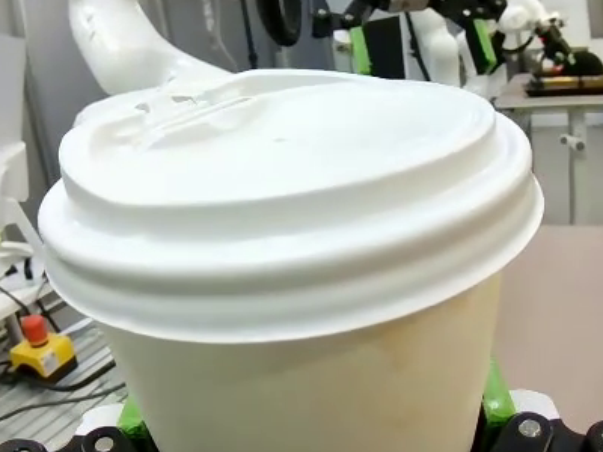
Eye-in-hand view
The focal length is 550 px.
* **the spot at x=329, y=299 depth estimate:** 6 centimeters.
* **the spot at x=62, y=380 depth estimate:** 77 centimeters.
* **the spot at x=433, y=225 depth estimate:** 6 centimeters.
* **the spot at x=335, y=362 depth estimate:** 7 centimeters.
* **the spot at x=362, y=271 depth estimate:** 6 centimeters.
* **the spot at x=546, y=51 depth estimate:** 192 centimeters.
